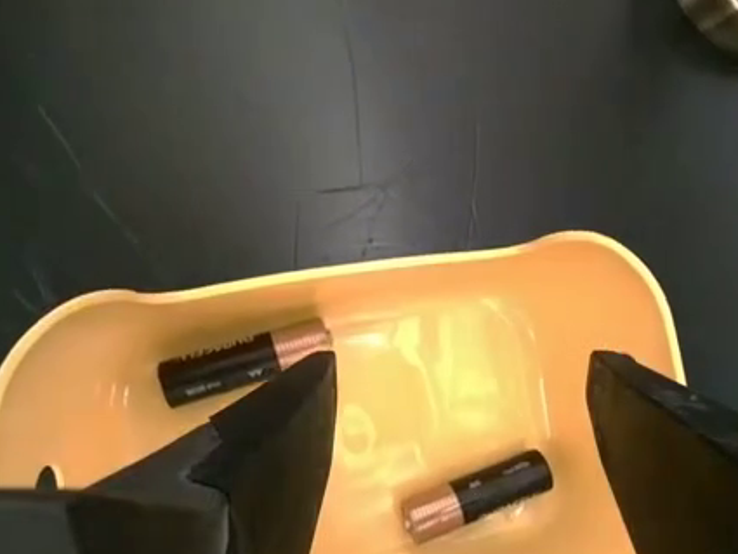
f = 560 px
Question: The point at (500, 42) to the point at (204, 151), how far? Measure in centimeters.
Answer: around 11.4 cm

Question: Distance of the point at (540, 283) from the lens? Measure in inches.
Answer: around 6.5 in

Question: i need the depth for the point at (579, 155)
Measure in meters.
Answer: around 0.209 m

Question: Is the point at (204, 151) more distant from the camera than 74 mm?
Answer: yes

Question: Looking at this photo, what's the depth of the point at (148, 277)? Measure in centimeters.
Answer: around 17.3 cm

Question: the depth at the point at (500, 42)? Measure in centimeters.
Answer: around 20.6 cm

